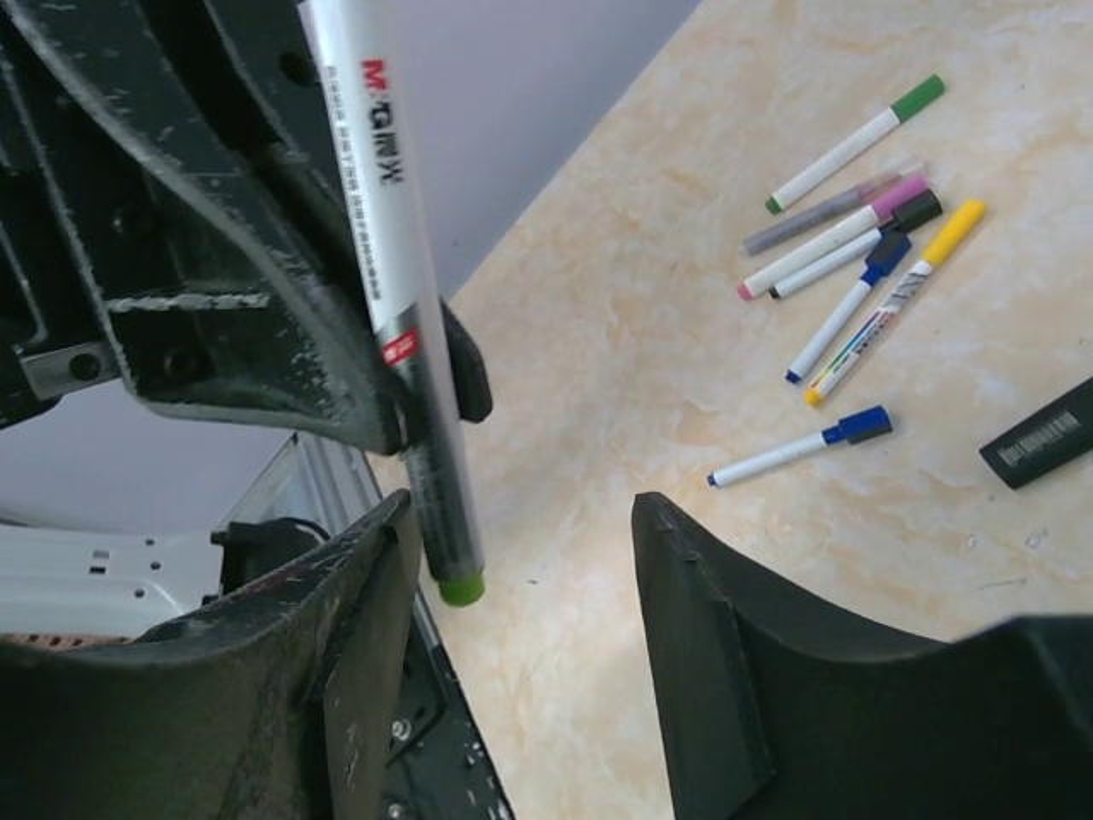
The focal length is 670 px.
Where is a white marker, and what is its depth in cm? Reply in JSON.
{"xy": [871, 422], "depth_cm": 34.8}
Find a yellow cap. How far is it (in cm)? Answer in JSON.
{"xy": [974, 209], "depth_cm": 36.1}
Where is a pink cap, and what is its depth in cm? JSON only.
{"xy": [912, 187], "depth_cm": 38.9}
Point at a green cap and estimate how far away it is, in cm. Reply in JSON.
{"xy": [931, 86], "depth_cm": 41.2}
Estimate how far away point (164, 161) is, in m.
0.109
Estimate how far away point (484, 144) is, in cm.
67.0
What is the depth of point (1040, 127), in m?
0.366
